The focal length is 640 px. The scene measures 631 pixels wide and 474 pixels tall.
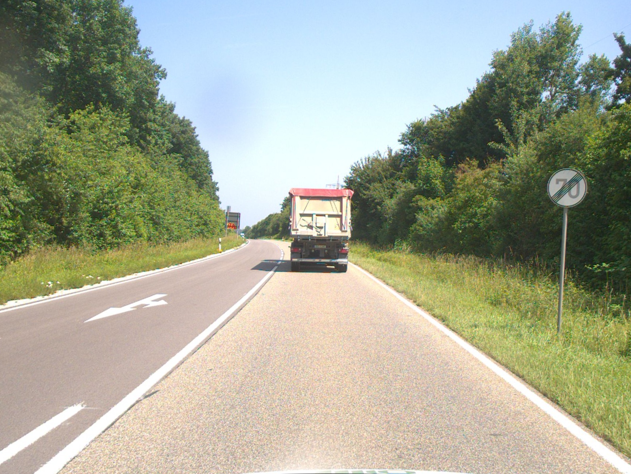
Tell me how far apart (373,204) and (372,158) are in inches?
318

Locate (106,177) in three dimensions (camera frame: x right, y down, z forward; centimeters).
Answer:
(-1163, -317, 3574)

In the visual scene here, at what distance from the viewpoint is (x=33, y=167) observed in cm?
2425

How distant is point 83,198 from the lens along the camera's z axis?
2896 centimetres

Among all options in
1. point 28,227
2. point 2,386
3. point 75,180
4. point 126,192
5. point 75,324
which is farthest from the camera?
point 126,192

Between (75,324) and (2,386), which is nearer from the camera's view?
(2,386)

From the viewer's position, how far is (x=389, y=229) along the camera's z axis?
51.4 metres

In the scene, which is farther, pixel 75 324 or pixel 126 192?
pixel 126 192

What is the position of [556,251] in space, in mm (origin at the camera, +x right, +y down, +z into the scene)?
(7551, 424, 19749)

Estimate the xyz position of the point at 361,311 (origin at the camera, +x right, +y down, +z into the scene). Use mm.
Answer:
(959, 1476, 13207)

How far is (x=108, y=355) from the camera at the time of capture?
26.4ft

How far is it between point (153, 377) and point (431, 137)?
55921mm

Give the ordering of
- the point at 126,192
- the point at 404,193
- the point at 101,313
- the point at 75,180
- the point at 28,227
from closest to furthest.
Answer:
the point at 101,313, the point at 28,227, the point at 75,180, the point at 126,192, the point at 404,193

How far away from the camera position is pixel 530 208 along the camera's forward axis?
71.9ft

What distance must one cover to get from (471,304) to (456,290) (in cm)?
452

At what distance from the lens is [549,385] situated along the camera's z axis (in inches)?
259

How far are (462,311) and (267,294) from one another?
5.59 m

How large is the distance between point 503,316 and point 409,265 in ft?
62.2

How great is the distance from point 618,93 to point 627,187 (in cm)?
1650

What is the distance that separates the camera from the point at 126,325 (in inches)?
417

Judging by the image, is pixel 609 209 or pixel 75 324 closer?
pixel 75 324

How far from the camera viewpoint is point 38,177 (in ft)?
87.6

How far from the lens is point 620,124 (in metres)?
15.4
